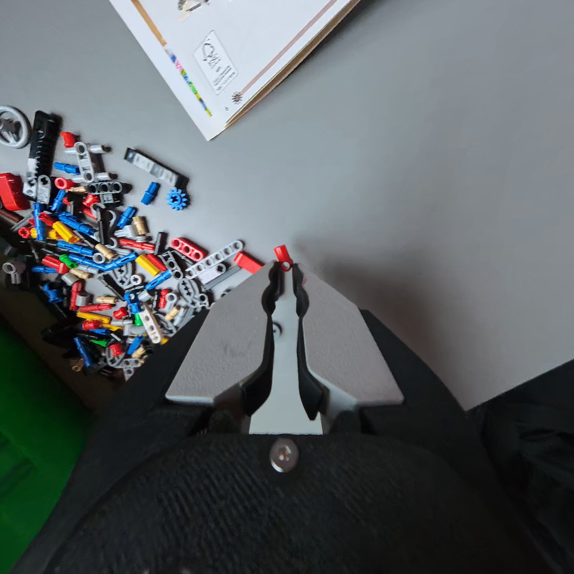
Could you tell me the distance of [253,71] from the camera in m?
0.135

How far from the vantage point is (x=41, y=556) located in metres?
0.041

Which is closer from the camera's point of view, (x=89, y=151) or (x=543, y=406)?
(x=89, y=151)

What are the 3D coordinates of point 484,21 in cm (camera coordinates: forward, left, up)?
(13.5, -11.1, 14.9)

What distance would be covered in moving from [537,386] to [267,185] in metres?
0.298

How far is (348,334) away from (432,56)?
173mm

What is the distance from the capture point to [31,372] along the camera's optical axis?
184 mm

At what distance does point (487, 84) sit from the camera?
0.143 metres

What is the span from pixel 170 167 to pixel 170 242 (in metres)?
0.049

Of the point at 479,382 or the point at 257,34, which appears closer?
the point at 257,34

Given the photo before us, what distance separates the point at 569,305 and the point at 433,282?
0.336 feet

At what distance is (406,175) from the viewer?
15.7cm

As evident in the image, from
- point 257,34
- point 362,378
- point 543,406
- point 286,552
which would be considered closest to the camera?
point 286,552

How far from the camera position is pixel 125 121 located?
15.3 cm

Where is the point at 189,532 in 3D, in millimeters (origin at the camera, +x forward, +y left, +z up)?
(40, 16, -41)

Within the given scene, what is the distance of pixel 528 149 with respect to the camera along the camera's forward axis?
152 mm

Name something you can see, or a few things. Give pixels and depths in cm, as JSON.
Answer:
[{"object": "grey table", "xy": [404, 186], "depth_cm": 15.9}]

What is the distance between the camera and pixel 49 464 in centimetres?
16.5
